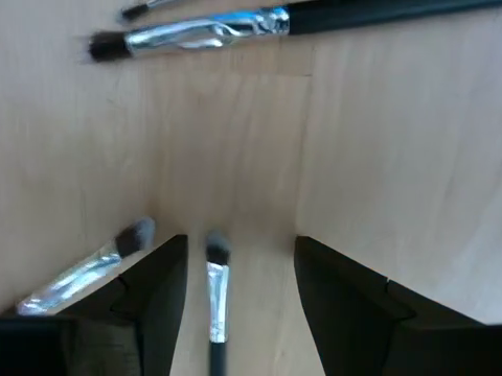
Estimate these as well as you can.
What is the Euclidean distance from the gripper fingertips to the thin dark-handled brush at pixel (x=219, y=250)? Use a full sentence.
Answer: Measured from the fingertips, the thin dark-handled brush at pixel (x=219, y=250) is 0.7 centimeters away.
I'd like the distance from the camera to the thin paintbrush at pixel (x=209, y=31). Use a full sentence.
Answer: The camera is separated from the thin paintbrush at pixel (x=209, y=31) by 8.9 centimeters.
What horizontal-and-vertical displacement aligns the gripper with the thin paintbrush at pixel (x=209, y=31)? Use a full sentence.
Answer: Lining up the fingers on the thin paintbrush at pixel (x=209, y=31) means moving them 1.0 centimeters to the left and 6.5 centimeters up.
